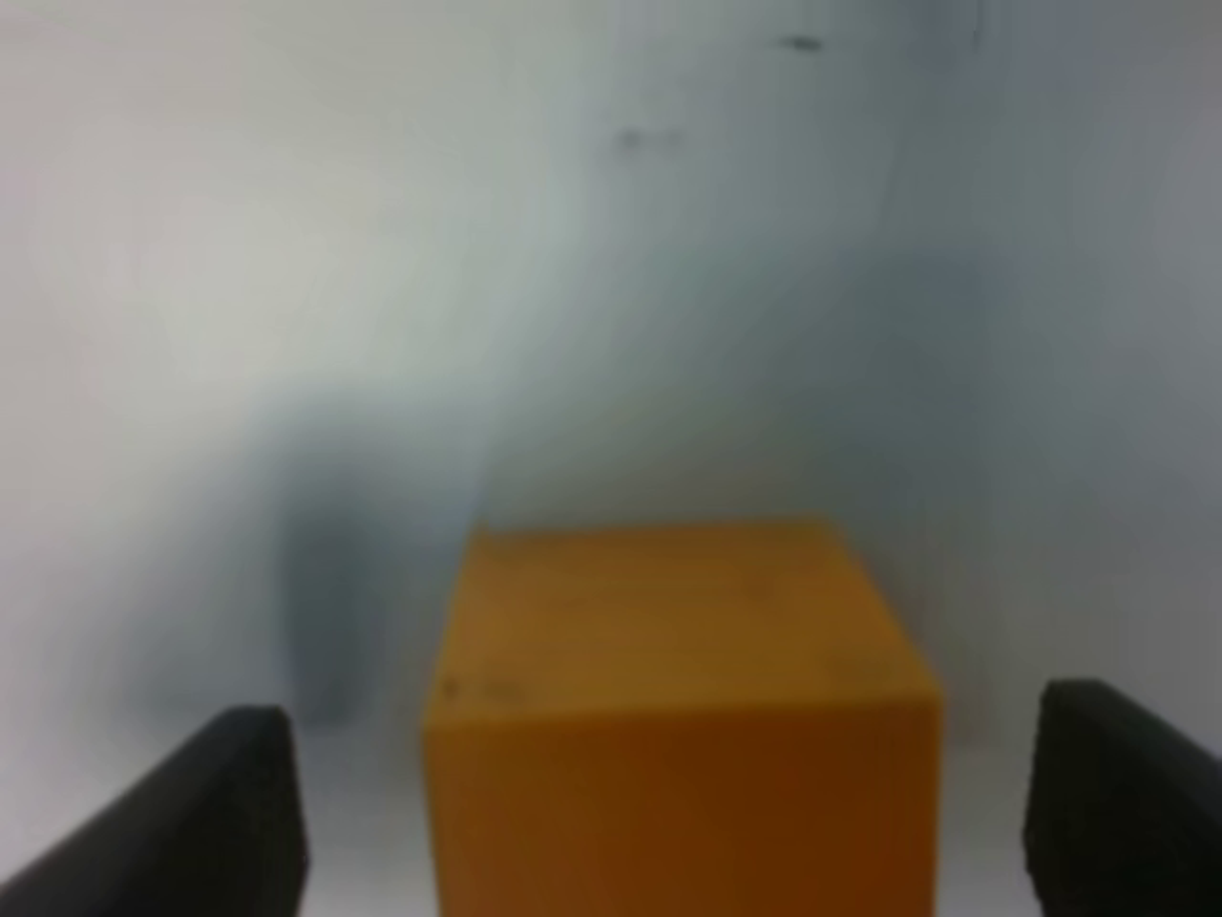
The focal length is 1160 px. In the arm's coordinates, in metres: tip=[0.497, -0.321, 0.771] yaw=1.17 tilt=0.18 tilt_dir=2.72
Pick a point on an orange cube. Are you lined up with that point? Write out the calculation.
Orange cube: at (682, 690)
Going straight down, the gripper lands at: (639, 750)
Error right in the image ≈ 0.002 m
Error up in the image ≈ 0.018 m
Image right, in the arm's axes = (cos(yaw), sin(yaw)) = (cos(1.17), sin(1.17)) = (0.390, 0.921)
Image up, in the arm's axes = (-sin(yaw), cos(yaw)) = (-0.921, 0.390)
Move = error right * image right + error up * image up = 0.002 * (0.390, 0.921) + 0.018 * (-0.921, 0.390) = (-0.016, 0.009) m
Goal = tip + move = (0.497, -0.321) + (-0.016, 0.009) = (0.481, -0.312) m
Distance to move = sqrt((-0.016)^2 + 0.009^2) = 0.018 m
Lined up (within 0.02 m)? 0.018 < 0.02, so yes
